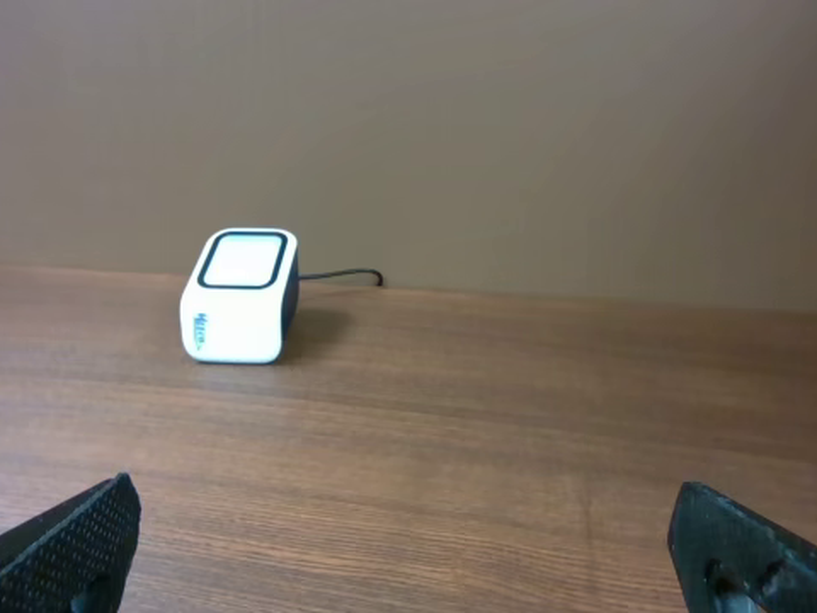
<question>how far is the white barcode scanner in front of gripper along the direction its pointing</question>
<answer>36.1 cm</answer>
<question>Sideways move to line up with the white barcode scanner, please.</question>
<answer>left: 14.7 cm</answer>
